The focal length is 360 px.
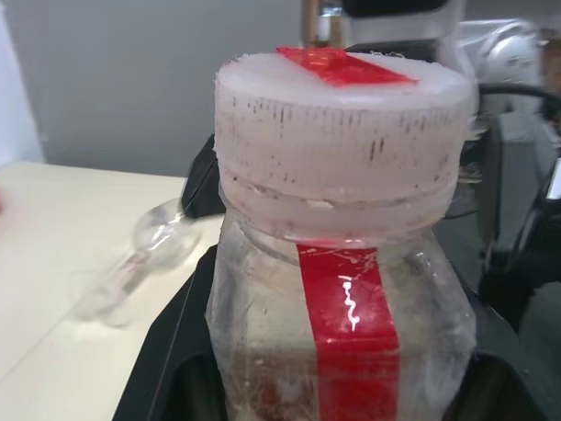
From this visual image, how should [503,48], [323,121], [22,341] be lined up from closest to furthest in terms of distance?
[323,121]
[503,48]
[22,341]

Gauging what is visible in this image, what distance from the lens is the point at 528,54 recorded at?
0.628 ft

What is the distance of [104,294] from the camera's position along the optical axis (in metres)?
0.371

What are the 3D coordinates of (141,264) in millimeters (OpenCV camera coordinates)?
(-153, 60, 399)

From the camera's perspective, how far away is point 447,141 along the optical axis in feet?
0.184

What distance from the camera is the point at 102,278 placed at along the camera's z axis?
39.3 cm

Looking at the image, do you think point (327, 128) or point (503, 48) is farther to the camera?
point (503, 48)

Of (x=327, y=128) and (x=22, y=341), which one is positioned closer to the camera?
(x=327, y=128)

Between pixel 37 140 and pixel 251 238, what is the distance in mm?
872

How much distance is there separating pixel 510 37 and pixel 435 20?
83 mm

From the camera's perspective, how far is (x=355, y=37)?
149mm

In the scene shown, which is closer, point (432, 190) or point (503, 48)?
point (432, 190)

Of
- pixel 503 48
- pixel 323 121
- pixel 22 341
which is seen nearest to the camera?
pixel 323 121

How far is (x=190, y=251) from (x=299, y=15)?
15.40 inches

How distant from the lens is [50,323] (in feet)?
1.116

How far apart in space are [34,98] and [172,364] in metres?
0.858

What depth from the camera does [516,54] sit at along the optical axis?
0.628 ft

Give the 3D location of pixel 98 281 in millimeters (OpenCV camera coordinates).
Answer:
(-196, 77, 390)

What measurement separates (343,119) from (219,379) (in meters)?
0.047

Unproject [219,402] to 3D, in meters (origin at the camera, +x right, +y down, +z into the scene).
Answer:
(-0.010, 0.033, 0.062)

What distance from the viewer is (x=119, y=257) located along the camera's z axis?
0.428 m

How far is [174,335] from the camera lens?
0.062 m

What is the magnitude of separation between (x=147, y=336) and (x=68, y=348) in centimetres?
31.7
